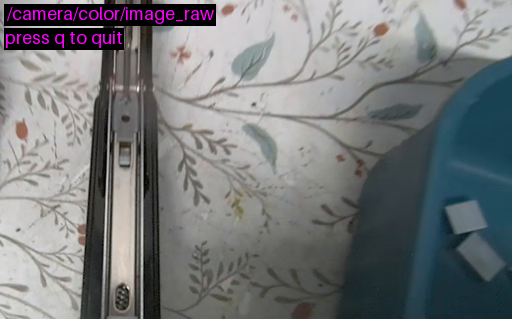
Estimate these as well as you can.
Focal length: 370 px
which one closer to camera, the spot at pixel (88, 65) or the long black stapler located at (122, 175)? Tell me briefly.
That would be the long black stapler located at (122, 175).
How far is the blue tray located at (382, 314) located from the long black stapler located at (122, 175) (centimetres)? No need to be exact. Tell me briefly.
The distance is about 10 cm.
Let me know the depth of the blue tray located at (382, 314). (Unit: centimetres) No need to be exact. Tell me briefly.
Depth: 14 cm.
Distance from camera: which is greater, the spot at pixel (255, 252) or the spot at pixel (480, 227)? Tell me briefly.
That would be the spot at pixel (480, 227).
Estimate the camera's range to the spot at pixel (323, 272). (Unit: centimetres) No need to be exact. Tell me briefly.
It's roughly 19 cm from the lens.
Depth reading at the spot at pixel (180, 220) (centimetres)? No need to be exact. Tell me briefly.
Around 18 cm.
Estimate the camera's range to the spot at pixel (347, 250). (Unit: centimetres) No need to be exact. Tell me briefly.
I'd say 20 cm.
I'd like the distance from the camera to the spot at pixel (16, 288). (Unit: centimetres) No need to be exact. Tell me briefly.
About 14 cm from the camera.
